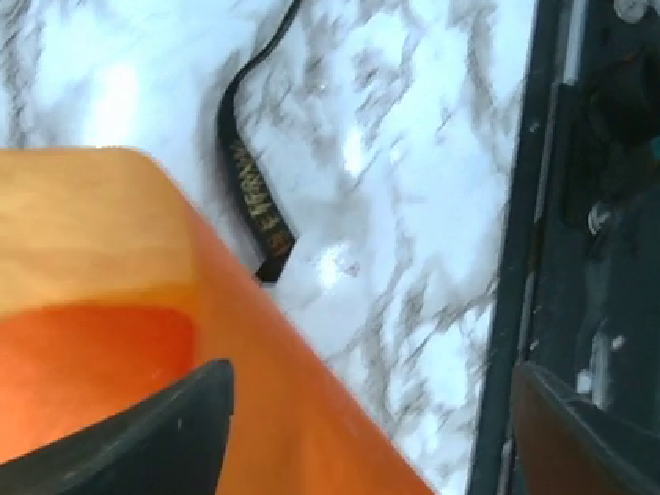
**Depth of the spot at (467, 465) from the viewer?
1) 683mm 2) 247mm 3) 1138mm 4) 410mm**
4

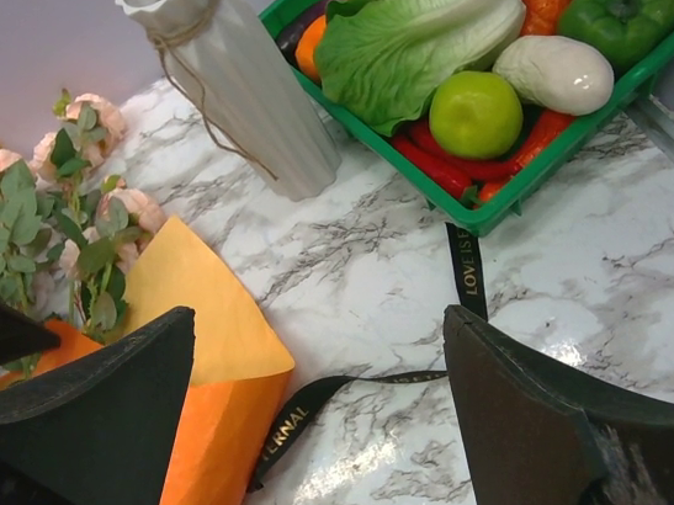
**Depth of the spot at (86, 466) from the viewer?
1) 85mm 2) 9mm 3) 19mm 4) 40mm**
1

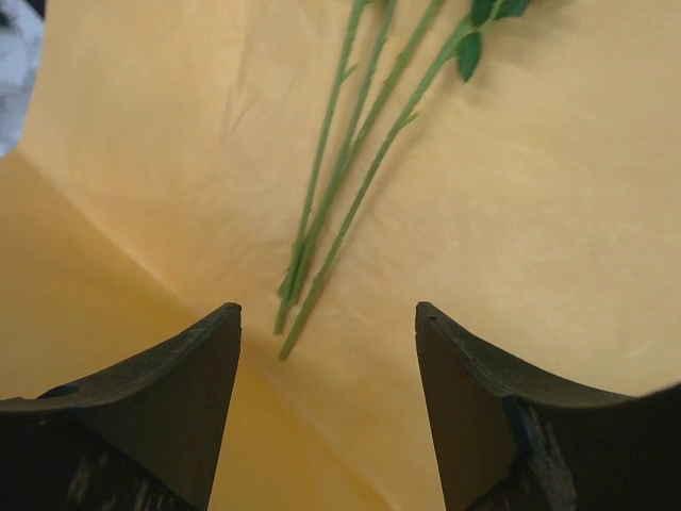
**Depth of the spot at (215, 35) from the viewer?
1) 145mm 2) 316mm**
2

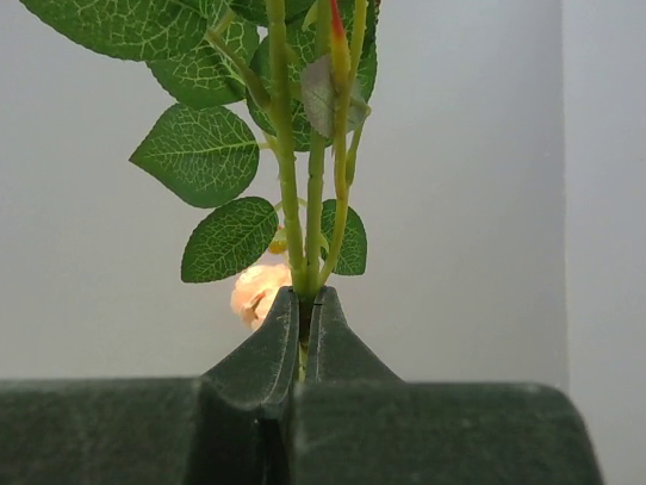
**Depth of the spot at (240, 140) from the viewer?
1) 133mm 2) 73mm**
1

